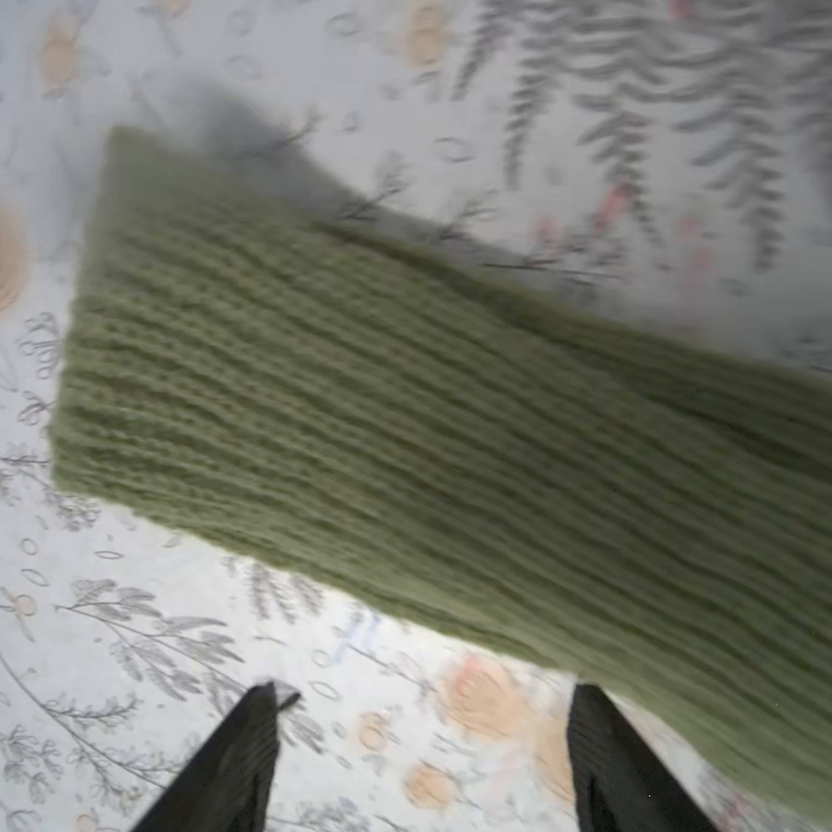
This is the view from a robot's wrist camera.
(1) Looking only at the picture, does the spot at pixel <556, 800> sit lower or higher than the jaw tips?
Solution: lower
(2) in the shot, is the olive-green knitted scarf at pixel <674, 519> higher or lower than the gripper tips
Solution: higher
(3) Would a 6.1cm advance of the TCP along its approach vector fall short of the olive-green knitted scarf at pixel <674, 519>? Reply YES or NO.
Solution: NO
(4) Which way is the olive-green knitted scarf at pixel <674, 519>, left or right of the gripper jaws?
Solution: right
